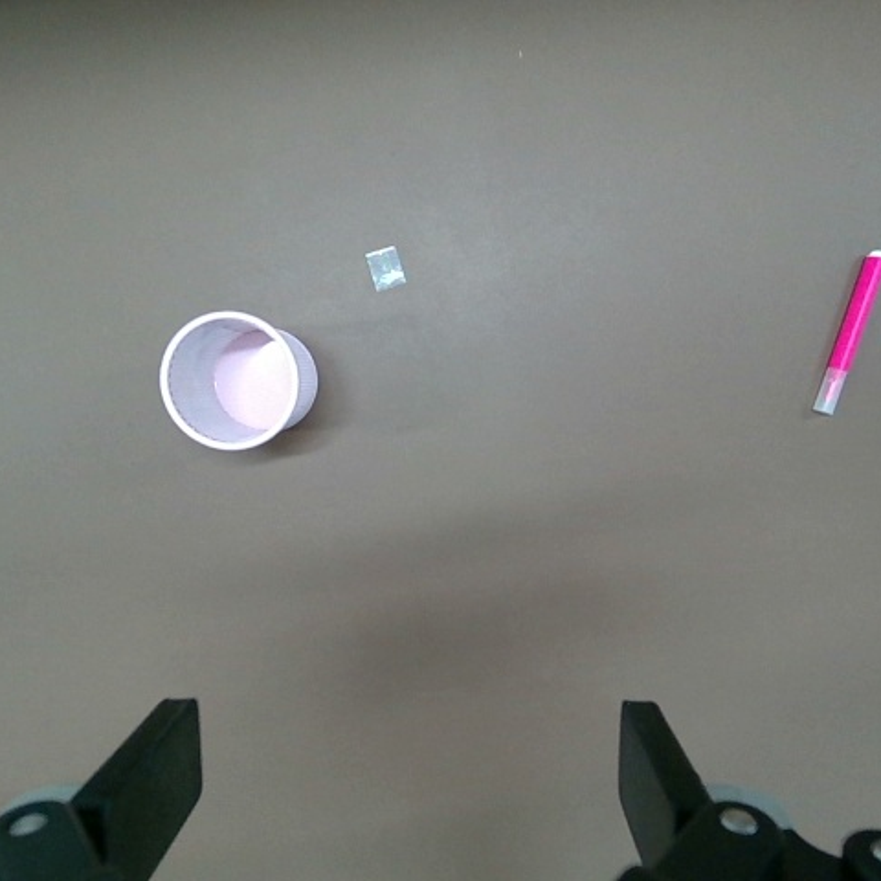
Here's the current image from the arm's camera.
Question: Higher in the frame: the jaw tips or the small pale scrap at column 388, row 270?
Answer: The small pale scrap at column 388, row 270

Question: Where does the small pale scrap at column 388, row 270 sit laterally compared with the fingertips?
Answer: Left: 0.043 m

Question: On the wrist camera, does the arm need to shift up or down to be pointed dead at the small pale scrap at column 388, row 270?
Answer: Up

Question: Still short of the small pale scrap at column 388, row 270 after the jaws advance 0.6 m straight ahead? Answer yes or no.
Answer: No

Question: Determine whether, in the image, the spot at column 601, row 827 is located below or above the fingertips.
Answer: Below

